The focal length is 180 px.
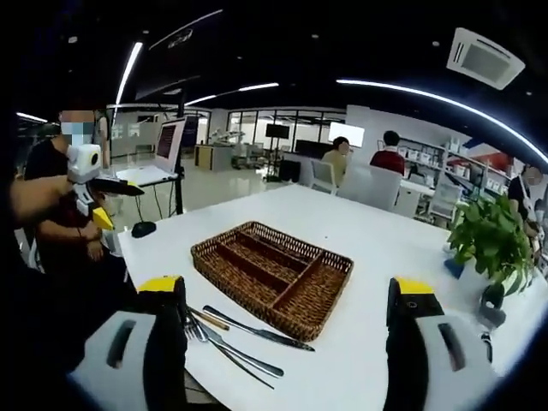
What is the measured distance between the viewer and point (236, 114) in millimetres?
5076

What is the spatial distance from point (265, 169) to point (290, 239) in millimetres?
4825

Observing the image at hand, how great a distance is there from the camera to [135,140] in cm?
398.6

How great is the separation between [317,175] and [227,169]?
3237 millimetres

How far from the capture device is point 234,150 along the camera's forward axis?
5.02 m

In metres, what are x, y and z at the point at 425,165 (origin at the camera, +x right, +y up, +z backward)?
(3.729, 0.902, -3.597)

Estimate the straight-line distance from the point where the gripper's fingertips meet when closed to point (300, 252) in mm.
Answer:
401

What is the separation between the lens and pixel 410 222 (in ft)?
2.89

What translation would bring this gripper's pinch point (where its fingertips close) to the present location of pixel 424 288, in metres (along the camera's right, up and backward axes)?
(0.073, 0.002, 0.054)

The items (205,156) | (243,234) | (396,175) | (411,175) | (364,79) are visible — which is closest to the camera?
(243,234)

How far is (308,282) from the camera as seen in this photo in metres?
0.40

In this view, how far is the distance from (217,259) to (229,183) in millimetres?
3543

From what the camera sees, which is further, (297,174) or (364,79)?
(297,174)

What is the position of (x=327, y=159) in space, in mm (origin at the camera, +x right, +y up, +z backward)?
(585, 545, -2345)

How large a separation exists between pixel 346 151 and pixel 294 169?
2311 millimetres

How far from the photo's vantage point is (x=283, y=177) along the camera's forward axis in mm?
4640

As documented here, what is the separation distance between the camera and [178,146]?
620 millimetres

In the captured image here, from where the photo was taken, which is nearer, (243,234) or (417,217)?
(243,234)

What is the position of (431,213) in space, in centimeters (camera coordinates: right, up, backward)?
(222.5, -20.7, -203.4)

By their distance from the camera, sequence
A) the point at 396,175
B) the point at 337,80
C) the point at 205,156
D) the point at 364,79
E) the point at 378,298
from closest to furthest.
the point at 378,298
the point at 396,175
the point at 364,79
the point at 337,80
the point at 205,156

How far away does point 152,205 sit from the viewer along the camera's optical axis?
2.26 metres

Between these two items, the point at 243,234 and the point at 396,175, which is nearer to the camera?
the point at 243,234

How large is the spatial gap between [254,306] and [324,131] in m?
5.54

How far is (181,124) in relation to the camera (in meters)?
0.62

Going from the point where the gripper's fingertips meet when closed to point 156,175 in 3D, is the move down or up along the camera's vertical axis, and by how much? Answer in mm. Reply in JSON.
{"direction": "up", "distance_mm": 157}

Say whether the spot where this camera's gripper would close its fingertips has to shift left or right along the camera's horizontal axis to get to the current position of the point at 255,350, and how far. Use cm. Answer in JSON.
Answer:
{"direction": "left", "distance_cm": 6.1}

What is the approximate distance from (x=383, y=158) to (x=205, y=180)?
11.681 feet
